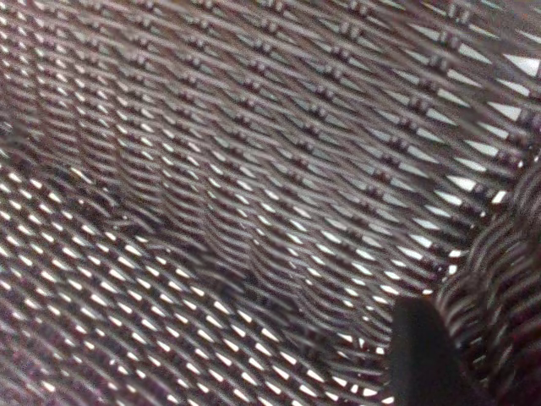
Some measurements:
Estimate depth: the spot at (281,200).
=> 0.210 metres, roughly.
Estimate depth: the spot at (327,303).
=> 0.212 metres, roughly.
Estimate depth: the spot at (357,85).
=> 0.187 metres, roughly.
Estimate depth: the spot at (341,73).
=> 0.189 metres, roughly.
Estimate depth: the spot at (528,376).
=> 0.118 metres, roughly.
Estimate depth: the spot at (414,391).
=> 0.087 metres, roughly.
